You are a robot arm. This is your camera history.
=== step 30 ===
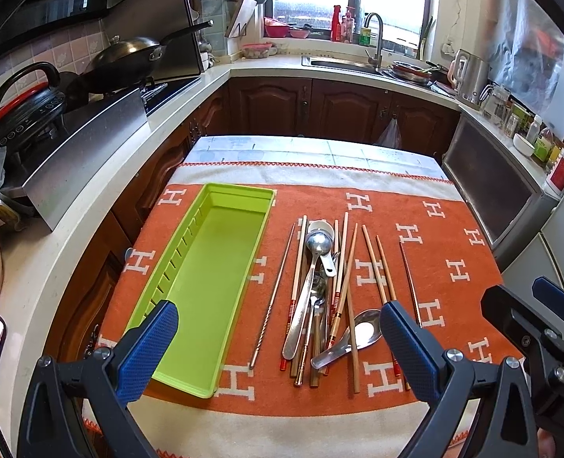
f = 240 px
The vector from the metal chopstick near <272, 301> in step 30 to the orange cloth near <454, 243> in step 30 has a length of 35.1cm.
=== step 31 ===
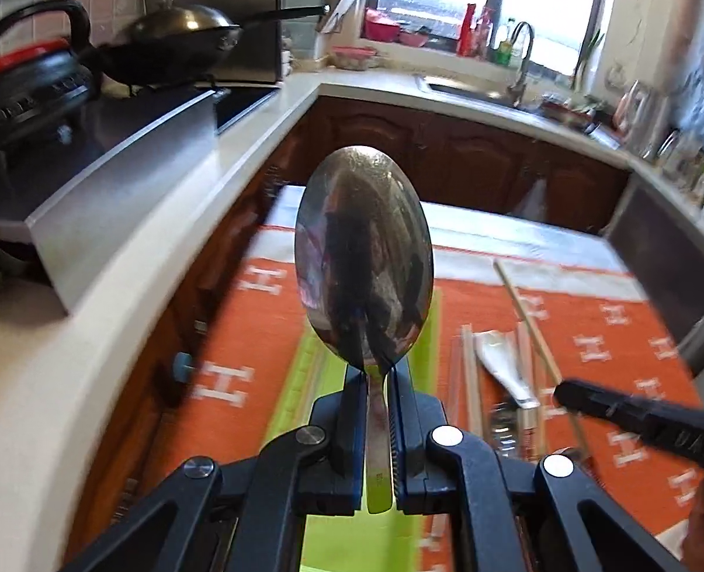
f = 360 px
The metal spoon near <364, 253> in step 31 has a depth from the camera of 8.7cm.
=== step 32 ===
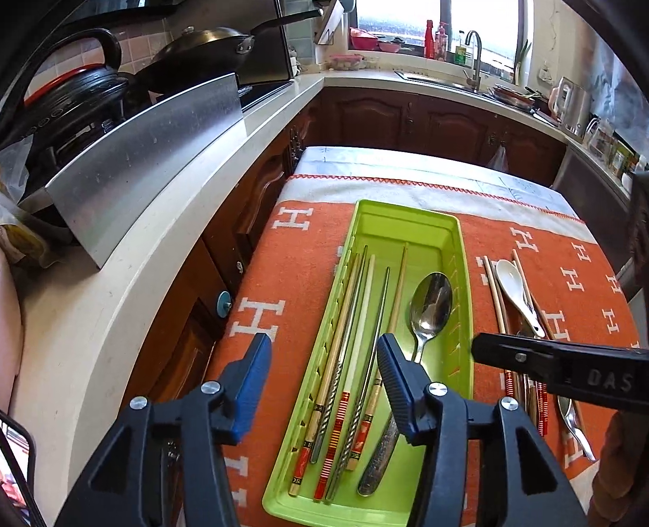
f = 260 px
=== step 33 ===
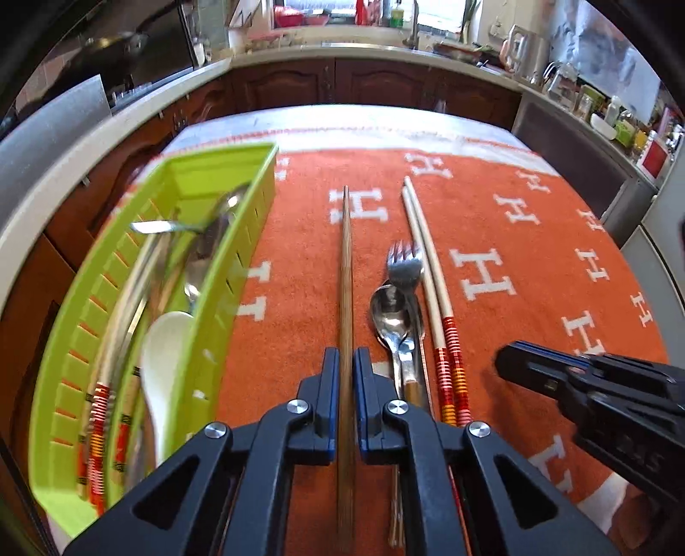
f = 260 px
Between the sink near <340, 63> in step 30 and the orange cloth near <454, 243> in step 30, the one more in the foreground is the orange cloth.
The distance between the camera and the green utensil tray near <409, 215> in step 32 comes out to 27.4cm.
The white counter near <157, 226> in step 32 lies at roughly 18.2cm from the camera.
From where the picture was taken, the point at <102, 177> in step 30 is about 31.8cm away.
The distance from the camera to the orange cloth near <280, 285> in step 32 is 25.8cm.
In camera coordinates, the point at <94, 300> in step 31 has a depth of 24.5cm.
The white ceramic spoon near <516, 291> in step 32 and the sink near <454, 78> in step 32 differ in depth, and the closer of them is the white ceramic spoon.
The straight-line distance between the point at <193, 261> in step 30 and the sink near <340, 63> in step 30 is 132.4cm.
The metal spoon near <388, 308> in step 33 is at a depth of 14.4cm.
